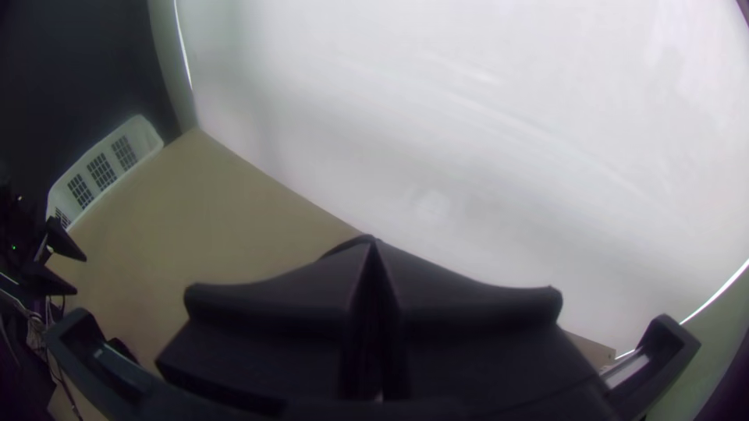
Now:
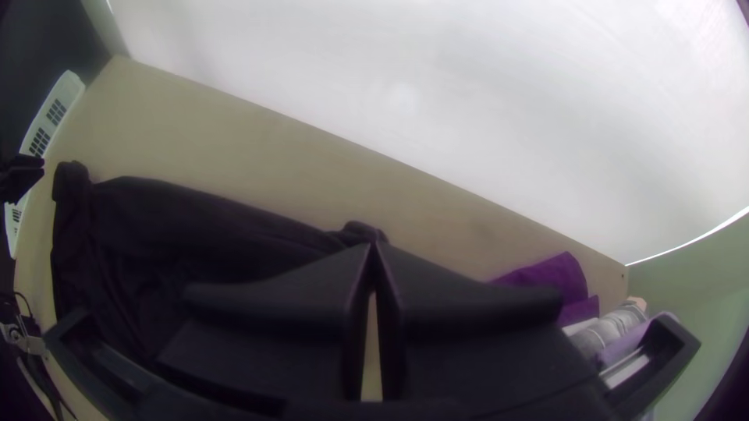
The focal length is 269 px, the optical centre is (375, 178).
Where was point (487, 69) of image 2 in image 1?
[505, 209]
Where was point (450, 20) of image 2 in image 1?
[482, 175]
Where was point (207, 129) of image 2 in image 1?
[295, 227]
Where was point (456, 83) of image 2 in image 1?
[483, 218]
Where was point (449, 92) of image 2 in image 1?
[477, 223]
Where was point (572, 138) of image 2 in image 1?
[567, 254]
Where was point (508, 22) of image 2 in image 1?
[521, 177]
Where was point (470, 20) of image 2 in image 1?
[495, 176]
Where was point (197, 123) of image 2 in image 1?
[286, 220]
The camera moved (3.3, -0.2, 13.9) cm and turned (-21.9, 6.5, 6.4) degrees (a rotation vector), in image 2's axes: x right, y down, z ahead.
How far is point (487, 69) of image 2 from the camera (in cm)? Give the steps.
Match in image 1: (505, 209)
Lens distortion: too large to triangulate
Estimated depth ≈ 28.3 cm
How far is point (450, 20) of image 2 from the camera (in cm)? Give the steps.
Match in image 1: (482, 175)
Lens distortion: too large to triangulate
Estimated depth ≈ 25.0 cm
